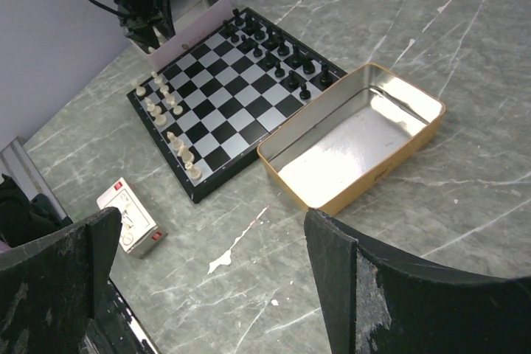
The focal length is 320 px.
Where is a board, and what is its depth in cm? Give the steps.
Location: (238, 101)
Edges: (160, 150), (301, 43)
Size in the image = √((301 − 160)² + (150 − 43)²) = 177 px
Real size ≈ 26.9 cm
Depth = focal length × real size / size in the image = 320 × 26.9 / 177 = 48.6 cm
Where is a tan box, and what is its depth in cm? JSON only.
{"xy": [143, 232], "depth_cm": 41.7}
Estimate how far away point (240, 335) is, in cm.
35.1
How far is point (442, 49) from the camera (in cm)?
43.5
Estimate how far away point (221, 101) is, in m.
0.504
